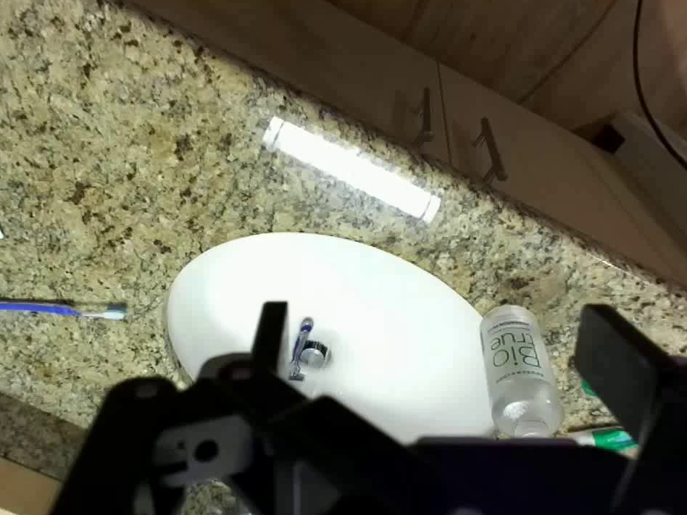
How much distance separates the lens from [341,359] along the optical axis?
0.808 meters

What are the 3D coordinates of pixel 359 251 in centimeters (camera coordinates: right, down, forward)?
(1.6, -0.6, 54.9)

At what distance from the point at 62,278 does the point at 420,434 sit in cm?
51.8

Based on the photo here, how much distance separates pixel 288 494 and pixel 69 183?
0.541 m

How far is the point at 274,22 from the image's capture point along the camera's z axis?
73.0 centimetres

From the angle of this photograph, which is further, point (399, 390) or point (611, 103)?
point (611, 103)

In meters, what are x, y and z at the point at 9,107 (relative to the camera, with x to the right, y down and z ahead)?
(-0.324, -0.146, 0.513)

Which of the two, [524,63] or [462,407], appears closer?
[462,407]

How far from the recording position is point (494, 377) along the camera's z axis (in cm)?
47.0

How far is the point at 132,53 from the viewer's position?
471 millimetres

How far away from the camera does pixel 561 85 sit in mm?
1248

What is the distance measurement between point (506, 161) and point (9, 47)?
21.06 inches

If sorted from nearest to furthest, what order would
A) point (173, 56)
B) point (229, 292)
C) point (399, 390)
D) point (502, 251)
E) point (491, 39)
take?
1. point (173, 56)
2. point (502, 251)
3. point (229, 292)
4. point (399, 390)
5. point (491, 39)

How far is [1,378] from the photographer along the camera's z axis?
0.727 meters

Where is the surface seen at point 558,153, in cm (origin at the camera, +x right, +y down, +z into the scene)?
(36.4, -17.6, 90.7)

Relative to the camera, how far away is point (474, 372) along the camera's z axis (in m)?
0.663

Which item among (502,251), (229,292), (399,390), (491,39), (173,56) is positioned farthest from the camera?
(491,39)

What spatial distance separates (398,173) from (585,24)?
94.2 cm

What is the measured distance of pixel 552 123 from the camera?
1.212 m

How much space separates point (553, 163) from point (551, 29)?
21.89 inches

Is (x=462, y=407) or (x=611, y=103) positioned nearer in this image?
(x=462, y=407)

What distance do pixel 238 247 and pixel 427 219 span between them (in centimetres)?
20.1

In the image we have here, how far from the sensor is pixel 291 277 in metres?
0.706
